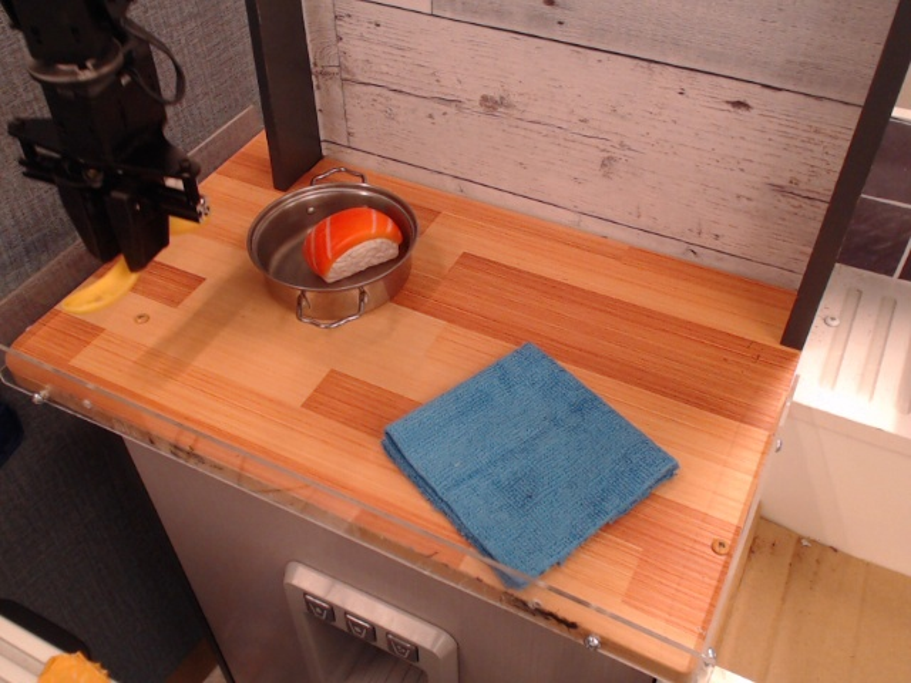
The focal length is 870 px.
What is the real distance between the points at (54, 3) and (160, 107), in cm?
7.8
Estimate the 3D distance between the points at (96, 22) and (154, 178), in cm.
7.8
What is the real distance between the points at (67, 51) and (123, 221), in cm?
8.4
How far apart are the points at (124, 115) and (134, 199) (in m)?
0.038
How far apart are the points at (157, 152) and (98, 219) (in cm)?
5.7
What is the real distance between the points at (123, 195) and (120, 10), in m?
0.083
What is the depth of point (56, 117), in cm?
39.1
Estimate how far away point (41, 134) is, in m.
0.415
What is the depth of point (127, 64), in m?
0.391
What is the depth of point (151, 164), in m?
0.401
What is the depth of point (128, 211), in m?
0.413
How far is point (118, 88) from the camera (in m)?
0.390
